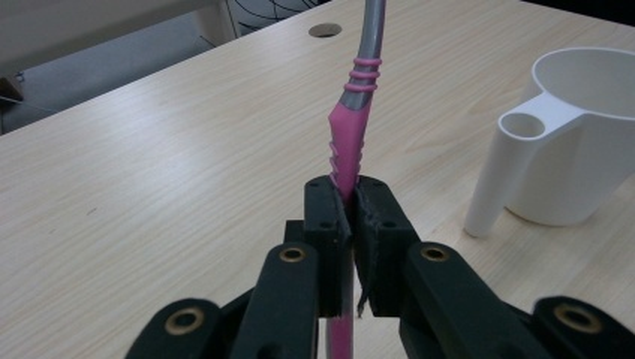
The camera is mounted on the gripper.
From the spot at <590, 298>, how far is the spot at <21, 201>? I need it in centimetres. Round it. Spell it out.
Forty-five centimetres.
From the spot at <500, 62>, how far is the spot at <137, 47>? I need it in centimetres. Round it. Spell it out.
Two hundred twenty centimetres.
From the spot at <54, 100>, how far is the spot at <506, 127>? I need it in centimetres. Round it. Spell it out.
Two hundred eleven centimetres.
